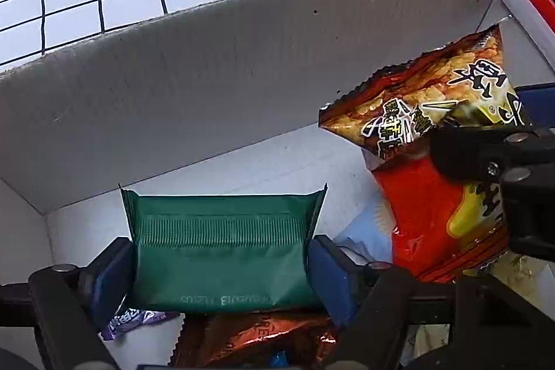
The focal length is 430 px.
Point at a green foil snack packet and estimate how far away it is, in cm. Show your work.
Location: (207, 254)
Opposite edges: (224, 195), (226, 312)
Size in the image = √((226 - 224)² + (312 - 195)²) = 117 px
Physical size ≈ 4.1 cm
Depth = focal length · physical size / size in the image = 430 · 4.1 / 117 = 15.1 cm
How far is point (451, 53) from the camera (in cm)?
14.8
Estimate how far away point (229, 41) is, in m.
0.169
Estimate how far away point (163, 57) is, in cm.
16.4
